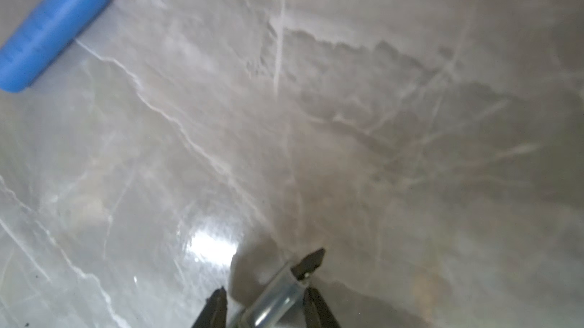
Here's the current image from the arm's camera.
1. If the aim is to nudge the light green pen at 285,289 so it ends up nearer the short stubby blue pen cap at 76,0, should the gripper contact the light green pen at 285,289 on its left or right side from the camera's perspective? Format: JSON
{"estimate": "right"}
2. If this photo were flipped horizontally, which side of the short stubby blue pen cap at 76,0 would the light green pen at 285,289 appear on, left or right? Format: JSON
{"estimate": "left"}
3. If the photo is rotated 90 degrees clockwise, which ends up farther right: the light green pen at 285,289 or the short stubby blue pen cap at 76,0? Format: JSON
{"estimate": "the short stubby blue pen cap"}
